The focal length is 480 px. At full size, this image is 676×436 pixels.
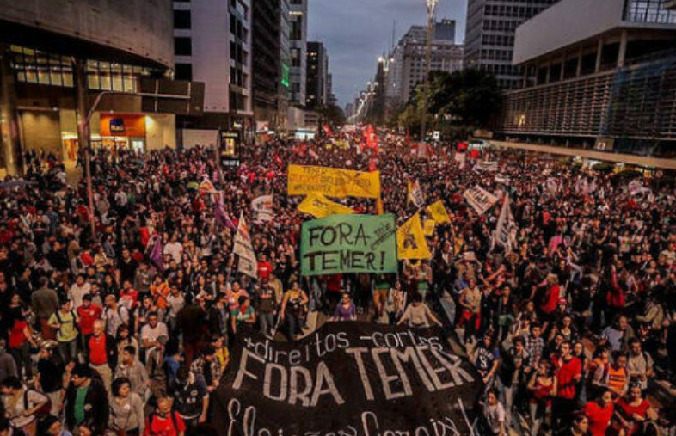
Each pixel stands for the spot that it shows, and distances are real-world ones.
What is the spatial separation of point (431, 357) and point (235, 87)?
2388 inches

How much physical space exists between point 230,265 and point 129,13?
28412 millimetres

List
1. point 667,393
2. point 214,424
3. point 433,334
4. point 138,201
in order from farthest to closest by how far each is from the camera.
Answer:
point 138,201
point 667,393
point 433,334
point 214,424

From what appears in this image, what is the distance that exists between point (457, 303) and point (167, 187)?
1723cm

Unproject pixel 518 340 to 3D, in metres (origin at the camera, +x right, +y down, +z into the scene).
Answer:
(2.89, 1.96, 7.53)

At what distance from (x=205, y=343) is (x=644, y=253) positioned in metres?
12.0

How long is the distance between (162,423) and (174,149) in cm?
4840

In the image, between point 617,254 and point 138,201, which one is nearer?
point 617,254

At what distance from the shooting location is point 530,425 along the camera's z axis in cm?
690

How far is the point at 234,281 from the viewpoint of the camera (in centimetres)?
1058

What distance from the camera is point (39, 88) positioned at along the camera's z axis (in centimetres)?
3715

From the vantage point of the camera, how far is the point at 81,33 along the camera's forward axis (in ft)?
91.6

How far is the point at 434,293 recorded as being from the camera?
1291cm

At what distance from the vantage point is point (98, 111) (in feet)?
145

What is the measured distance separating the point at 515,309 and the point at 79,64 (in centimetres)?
3472

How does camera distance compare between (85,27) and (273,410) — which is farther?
(85,27)

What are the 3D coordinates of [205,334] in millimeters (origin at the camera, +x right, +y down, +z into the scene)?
(-2217, 1976, 8139)

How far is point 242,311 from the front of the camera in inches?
356

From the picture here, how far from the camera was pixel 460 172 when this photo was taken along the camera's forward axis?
3339 cm

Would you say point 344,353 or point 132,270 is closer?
point 344,353

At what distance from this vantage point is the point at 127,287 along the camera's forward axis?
8924 millimetres

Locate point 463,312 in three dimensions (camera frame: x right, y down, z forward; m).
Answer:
(2.65, 1.99, 9.93)

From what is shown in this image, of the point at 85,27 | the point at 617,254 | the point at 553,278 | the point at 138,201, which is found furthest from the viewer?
the point at 85,27
